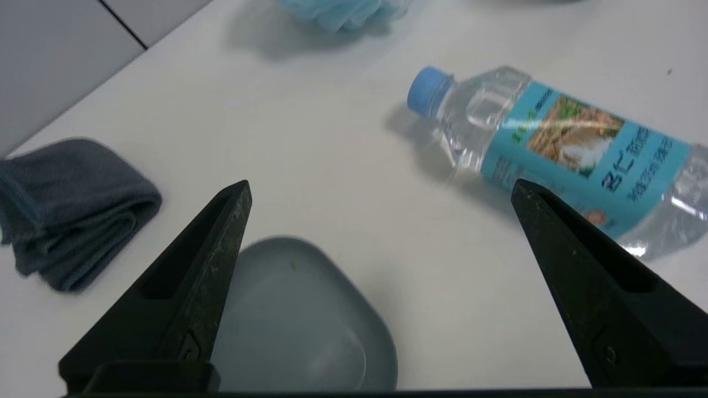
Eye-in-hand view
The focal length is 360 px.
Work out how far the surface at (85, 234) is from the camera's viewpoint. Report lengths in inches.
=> 10.2 inches.
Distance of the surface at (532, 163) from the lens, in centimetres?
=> 19.1 centimetres.
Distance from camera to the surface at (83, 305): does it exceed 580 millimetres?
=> No.
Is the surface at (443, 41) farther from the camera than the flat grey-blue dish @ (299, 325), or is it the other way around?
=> The surface at (443, 41).
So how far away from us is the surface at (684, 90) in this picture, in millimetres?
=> 238 millimetres.
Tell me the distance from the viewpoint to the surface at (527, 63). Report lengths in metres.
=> 0.272 metres.
